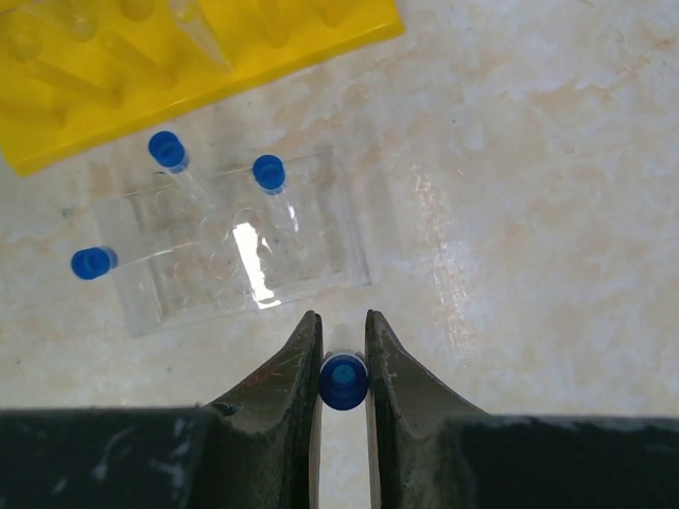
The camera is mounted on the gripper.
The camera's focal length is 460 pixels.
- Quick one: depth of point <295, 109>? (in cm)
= 26.9
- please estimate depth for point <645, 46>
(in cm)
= 26.9
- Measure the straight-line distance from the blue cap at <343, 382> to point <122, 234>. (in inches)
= 8.5
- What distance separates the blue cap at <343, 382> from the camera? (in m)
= 0.108
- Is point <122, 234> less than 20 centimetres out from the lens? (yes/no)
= no
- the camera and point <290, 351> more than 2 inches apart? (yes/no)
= yes
